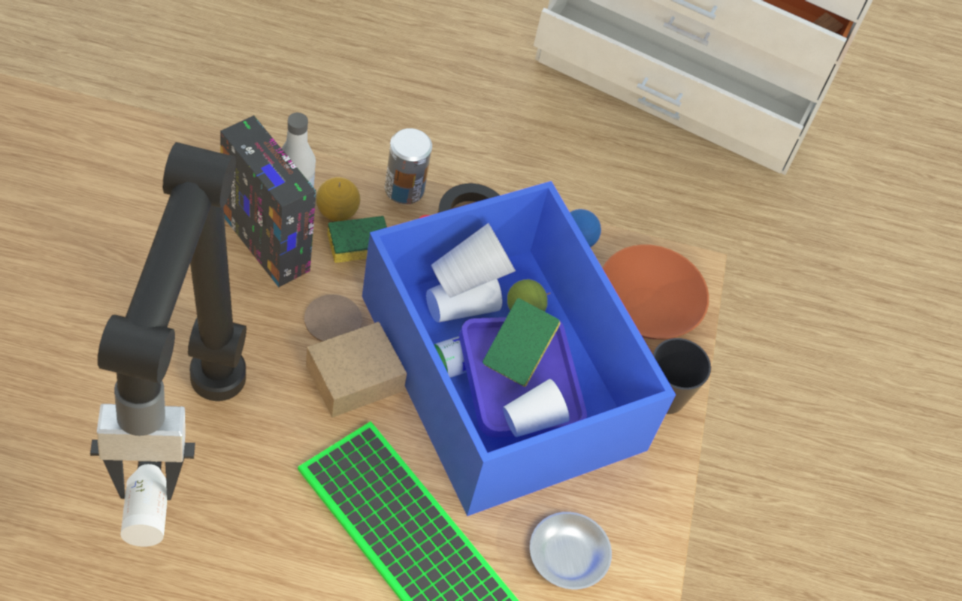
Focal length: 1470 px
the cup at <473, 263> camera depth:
217 cm.
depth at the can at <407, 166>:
230 cm.
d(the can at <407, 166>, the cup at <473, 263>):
23 cm.
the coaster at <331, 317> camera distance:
225 cm.
